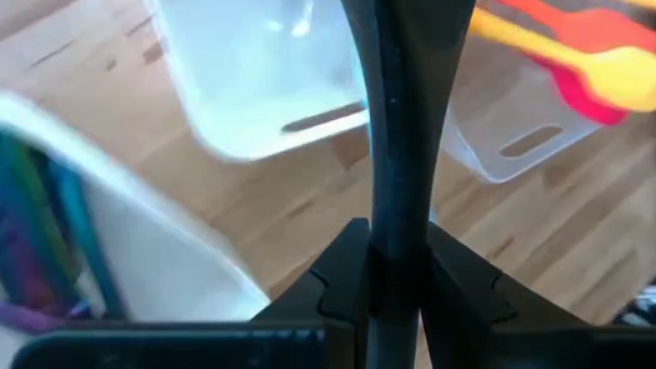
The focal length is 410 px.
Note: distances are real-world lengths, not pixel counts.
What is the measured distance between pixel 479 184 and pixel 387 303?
309 millimetres

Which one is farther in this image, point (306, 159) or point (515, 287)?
point (306, 159)

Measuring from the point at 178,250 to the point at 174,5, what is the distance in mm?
153

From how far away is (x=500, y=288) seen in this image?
0.067 metres

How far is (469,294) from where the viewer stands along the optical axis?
65mm

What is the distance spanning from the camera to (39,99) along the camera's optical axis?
0.224 m

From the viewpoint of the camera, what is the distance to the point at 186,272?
0.285m

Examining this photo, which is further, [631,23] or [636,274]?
[636,274]

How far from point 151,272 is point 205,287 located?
38mm

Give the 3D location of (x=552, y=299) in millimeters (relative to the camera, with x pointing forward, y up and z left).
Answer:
(477, -140, -274)

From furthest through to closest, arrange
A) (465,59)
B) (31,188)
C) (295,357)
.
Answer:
(465,59), (31,188), (295,357)

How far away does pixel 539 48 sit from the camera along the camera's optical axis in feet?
0.855

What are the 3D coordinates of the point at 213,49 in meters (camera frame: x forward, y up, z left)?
(0.243, 0.080, 0.068)

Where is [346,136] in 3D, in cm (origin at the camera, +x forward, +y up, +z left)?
(30.0, 3.5, -1.4)

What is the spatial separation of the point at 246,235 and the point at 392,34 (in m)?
0.246

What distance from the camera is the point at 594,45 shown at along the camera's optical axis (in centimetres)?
25.7

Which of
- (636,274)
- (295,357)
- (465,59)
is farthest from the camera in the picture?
(636,274)

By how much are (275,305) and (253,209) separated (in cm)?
23.2

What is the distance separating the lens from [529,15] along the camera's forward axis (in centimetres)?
26.1

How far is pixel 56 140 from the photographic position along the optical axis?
197 mm

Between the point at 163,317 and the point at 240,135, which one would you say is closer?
the point at 240,135

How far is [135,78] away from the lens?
237mm

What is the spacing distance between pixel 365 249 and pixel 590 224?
0.480 m
